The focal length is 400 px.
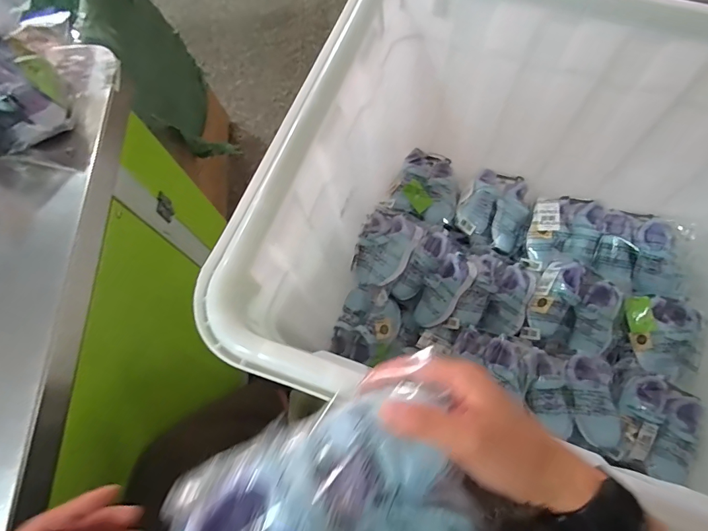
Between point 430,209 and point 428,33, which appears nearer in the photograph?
point 428,33

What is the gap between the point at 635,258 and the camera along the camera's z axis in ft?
3.014

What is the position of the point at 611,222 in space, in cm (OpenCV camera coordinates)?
(64.0, -10.6, 96.6)

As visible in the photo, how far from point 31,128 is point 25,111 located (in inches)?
0.86

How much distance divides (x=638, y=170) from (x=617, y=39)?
1.086 feet

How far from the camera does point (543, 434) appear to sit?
0.261m

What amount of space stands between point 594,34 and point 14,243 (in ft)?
2.926

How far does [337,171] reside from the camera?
71.9 cm

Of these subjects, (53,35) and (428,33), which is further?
(428,33)

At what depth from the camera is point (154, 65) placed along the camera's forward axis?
872mm

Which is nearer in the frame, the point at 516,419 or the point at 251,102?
the point at 516,419

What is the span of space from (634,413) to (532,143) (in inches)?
24.32

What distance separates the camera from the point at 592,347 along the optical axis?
0.913 meters

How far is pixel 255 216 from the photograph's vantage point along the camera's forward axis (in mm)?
540

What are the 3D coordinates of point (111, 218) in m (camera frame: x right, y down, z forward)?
(-0.320, -0.062, 0.558)

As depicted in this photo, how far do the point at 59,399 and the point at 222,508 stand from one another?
276 millimetres

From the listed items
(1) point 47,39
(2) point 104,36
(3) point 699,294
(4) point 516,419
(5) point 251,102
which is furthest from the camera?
(5) point 251,102

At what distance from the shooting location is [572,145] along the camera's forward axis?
0.878 meters

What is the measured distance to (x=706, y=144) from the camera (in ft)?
2.444

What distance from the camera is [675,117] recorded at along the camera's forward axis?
73.3 centimetres

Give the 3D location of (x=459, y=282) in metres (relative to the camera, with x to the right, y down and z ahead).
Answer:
(0.244, 0.038, 0.912)

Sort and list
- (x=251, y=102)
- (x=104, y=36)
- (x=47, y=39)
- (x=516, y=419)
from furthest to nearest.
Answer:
(x=251, y=102) → (x=104, y=36) → (x=47, y=39) → (x=516, y=419)

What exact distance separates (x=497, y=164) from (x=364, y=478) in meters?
0.920
